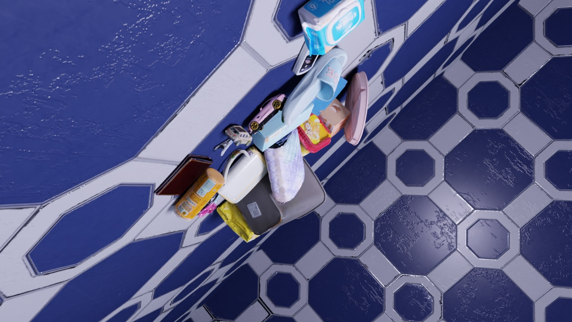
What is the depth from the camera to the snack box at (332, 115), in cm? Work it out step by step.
Edge pixels: (324, 125), (345, 107)
Actual span across the view ≈ 8.7 cm
Span in the image = √((345 - 324)² + (125 - 107)²) = 28 px
Focal length ≈ 410 px
Distance = focal length · actual span / span in the image = 410 · 8.7 / 28 = 127.4 cm
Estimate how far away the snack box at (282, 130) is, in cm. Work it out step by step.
Edge pixels: (253, 144), (312, 103)
Actual span across the view ≈ 18.6 cm
Span in the image = √((312 - 253)² + (144 - 103)²) = 72 px
Distance = focal length · actual span / span in the image = 410 · 18.6 / 72 = 105.9 cm
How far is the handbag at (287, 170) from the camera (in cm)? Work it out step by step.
Edge pixels: (296, 128), (279, 203)
Actual span across the view ≈ 21.7 cm
Span in the image = √((296 - 279)² + (203 - 128)²) = 77 px
Distance = focal length · actual span / span in the image = 410 · 21.7 / 77 = 115.5 cm
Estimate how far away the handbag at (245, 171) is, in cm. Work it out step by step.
Edge pixels: (259, 151), (221, 196)
Actual span across the view ≈ 16.3 cm
Span in the image = √((259 - 221)² + (196 - 151)²) = 59 px
Distance = focal length · actual span / span in the image = 410 · 16.3 / 59 = 113.3 cm
